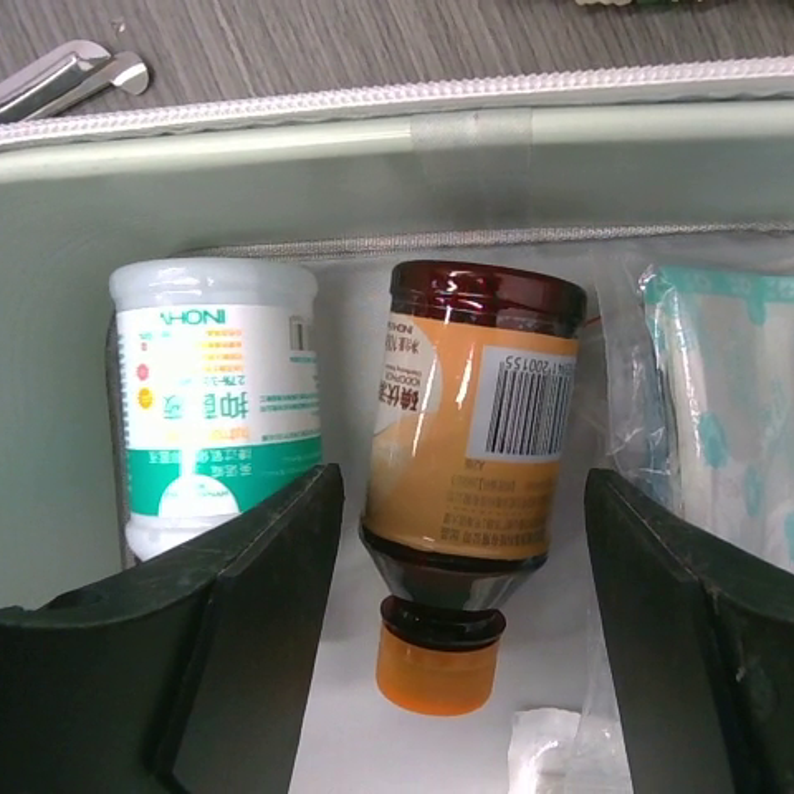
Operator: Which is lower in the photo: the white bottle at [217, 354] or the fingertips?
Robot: the fingertips
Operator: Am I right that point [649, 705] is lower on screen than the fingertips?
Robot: yes
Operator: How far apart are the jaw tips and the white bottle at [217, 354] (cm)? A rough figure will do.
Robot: 6
